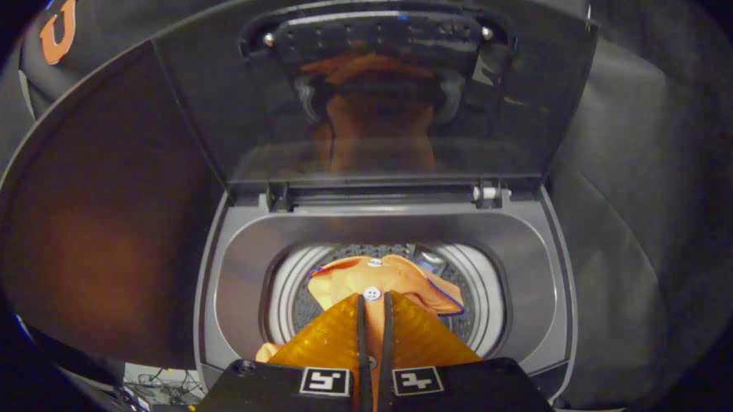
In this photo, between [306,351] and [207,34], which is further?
[207,34]

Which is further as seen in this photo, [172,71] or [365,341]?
[172,71]

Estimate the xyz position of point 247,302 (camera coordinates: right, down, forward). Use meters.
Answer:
(-0.136, 0.129, 0.268)

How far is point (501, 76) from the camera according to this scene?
0.529 feet

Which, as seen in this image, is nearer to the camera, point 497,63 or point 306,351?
point 306,351

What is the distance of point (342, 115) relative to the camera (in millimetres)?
204

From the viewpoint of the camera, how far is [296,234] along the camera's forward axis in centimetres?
29.9

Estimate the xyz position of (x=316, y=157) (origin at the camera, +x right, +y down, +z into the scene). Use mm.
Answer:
(-47, -51, 244)

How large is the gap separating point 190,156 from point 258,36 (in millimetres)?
183

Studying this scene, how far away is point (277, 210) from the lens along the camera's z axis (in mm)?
282

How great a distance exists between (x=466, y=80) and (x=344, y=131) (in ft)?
0.364

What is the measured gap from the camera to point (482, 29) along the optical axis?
0.430ft

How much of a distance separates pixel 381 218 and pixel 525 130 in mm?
172

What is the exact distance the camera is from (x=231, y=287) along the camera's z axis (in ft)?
0.827

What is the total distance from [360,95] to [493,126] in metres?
0.117

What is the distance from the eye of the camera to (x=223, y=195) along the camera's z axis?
288 millimetres

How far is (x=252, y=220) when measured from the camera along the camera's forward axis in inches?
10.73
